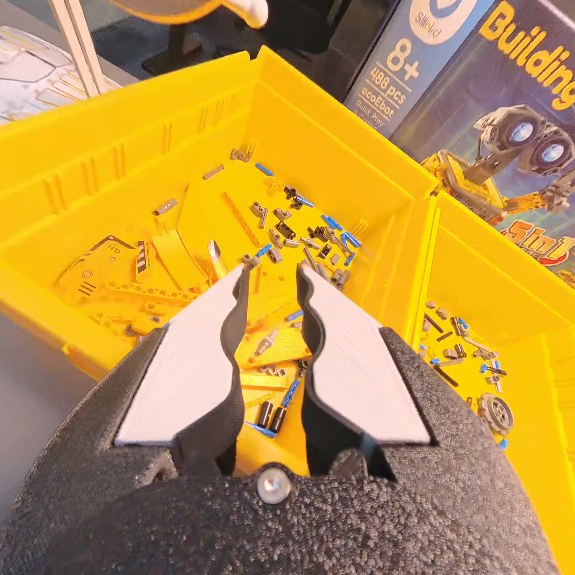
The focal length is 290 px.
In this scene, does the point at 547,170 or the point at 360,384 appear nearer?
the point at 360,384

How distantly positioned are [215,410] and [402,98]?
12.39 inches

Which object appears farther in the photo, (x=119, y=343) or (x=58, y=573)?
(x=119, y=343)

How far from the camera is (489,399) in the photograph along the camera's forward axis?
0.300 metres

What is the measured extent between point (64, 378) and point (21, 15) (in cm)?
40.2

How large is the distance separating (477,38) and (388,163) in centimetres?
10.2

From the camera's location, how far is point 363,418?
0.220 feet

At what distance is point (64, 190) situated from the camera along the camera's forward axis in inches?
6.30

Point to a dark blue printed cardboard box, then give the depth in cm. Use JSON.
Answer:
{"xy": [456, 106], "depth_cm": 26.3}

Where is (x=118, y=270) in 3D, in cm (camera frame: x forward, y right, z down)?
(20.5, -12.2, -1.2)

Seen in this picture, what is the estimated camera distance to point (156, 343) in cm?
8.5

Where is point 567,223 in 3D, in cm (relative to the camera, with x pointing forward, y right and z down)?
(27.4, 24.8, -5.6)

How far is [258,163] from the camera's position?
0.343 meters

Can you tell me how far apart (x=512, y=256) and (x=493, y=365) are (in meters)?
0.130

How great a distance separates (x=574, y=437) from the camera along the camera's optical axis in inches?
10.02

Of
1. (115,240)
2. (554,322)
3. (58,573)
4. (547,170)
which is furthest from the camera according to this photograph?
(554,322)

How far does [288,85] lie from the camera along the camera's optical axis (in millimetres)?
287

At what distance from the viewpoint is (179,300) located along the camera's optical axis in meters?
0.210
